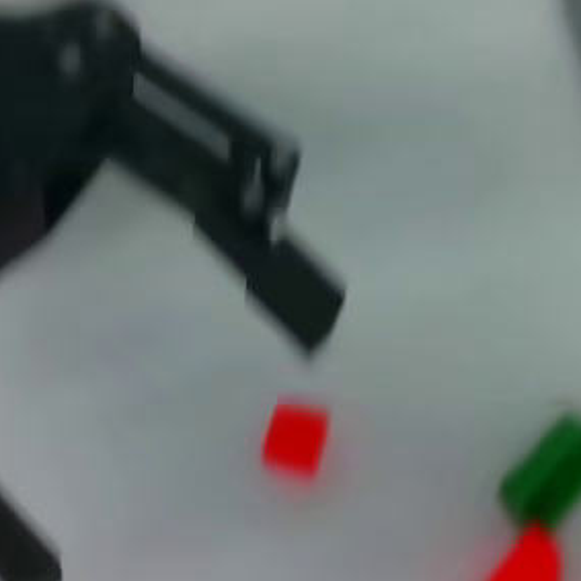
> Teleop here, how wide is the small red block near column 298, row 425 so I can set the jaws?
1.5 cm
